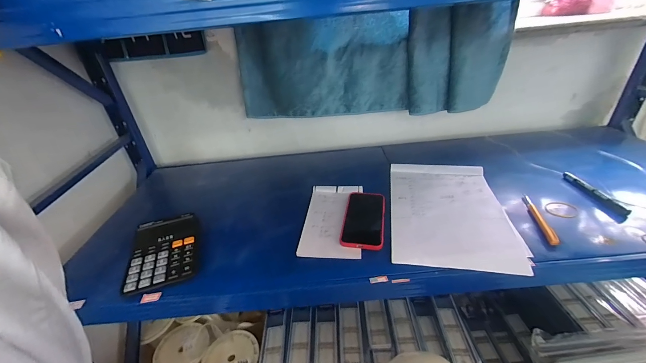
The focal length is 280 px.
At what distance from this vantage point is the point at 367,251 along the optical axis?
51.3 cm

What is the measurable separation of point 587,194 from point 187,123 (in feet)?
3.464

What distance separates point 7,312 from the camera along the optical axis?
0.163 m

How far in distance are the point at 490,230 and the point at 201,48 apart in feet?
2.682

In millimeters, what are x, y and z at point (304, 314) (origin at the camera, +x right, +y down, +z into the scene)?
(-50, 357, 760)

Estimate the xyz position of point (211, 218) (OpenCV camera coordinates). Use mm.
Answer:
(-249, 82, 629)

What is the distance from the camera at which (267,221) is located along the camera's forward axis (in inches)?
23.78

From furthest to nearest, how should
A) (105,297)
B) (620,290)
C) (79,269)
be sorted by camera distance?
(620,290), (79,269), (105,297)

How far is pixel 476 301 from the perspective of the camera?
923 mm

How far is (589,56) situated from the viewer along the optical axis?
88.4 cm

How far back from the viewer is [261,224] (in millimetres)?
595

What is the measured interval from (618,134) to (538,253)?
709mm

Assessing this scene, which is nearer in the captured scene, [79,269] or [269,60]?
[79,269]

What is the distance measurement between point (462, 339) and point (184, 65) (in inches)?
40.48

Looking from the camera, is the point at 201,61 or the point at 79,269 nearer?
the point at 79,269

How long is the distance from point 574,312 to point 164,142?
122.3cm

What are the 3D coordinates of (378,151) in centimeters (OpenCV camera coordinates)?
(17.2, -9.2, 87.2)

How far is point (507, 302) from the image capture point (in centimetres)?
87.8

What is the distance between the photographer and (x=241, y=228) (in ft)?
1.915

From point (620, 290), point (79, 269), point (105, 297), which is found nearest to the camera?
point (105, 297)

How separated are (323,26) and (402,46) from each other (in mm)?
216

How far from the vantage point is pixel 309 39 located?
28.31 inches

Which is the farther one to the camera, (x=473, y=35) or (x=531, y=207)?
(x=473, y=35)
